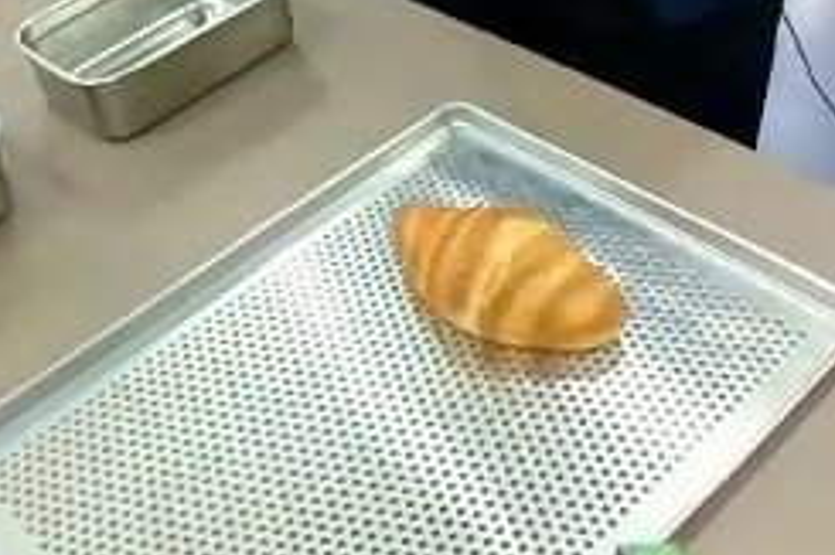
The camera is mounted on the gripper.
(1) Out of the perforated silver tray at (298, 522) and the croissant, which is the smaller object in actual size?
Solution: croissant
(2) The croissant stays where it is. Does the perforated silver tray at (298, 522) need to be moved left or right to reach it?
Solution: right
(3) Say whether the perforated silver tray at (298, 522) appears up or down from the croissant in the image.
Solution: down
